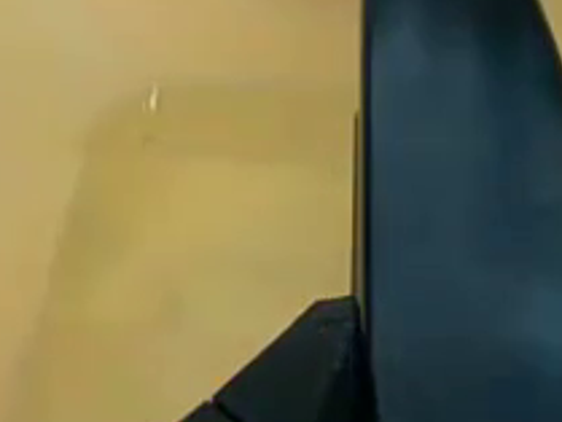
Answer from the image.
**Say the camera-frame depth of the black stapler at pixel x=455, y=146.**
10.0 centimeters

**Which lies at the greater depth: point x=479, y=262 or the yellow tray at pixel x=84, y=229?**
the yellow tray at pixel x=84, y=229

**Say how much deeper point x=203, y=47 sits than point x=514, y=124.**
13.0 centimeters

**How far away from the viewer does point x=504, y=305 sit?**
8.4 centimeters

